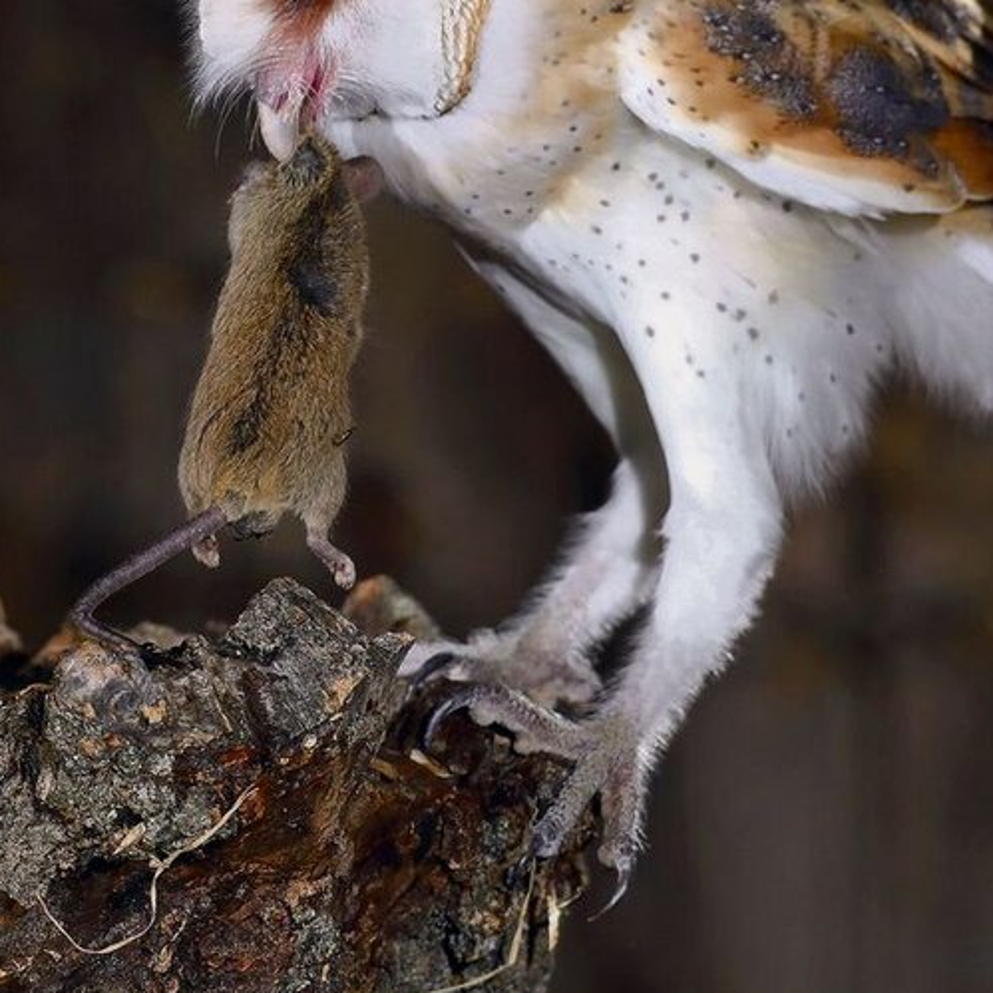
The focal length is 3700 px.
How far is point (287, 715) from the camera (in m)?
0.820
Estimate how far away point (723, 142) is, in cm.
95.2
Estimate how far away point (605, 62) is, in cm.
95.9
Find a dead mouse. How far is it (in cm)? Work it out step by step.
Pixel: (273, 373)
Edges: (130, 641), (329, 142)
Size in the image = √((329 − 130)² + (641 − 142)²) = 537 px
Actual size ≈ 13.0 cm
Depth = focal length × actual size ÷ size in the image = 3700 × 13.0 ÷ 537 = 89.6 cm
